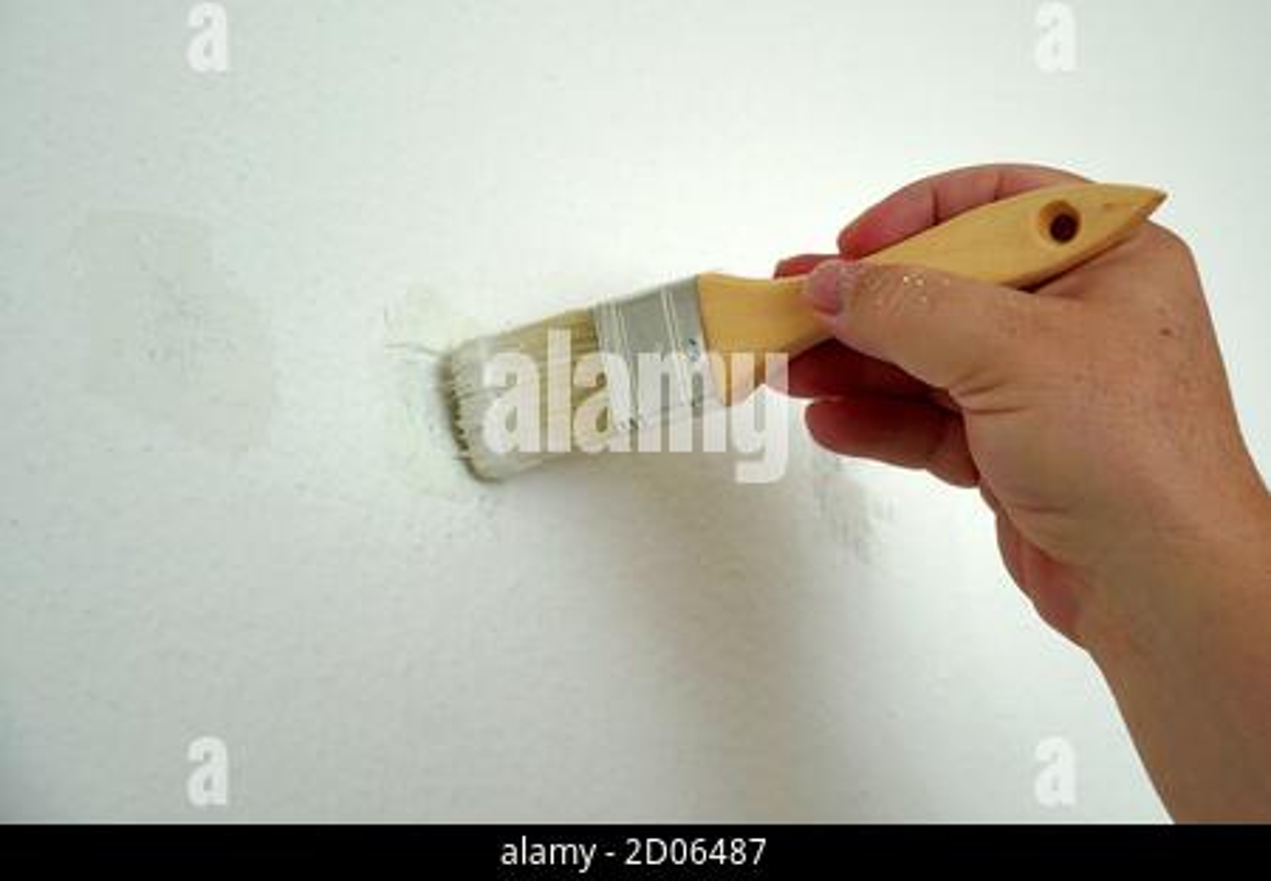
Is the paintbrush seen at (x=735, y=331) more than 5.5 cm in width? (Y/N)
N
Could you estimate how far the paintbrush seen at (x=735, y=331) is from the camera? (in centimeters)
47.4
What would the paintbrush seen at (x=735, y=331) measure tip to tip? (in centimeters)
20.6
Give the depth of the wooden brush handle seen at (x=941, y=247) relative to the camera. (in centimeters)
45.1
Along its longest axis, how long is the wooden brush handle seen at (x=941, y=247)? (in centimeters)
12.4
Any idea how far the wooden brush handle seen at (x=941, y=247) is from the paintbrush seen at (x=735, y=331)? (in centimeters)
6.2
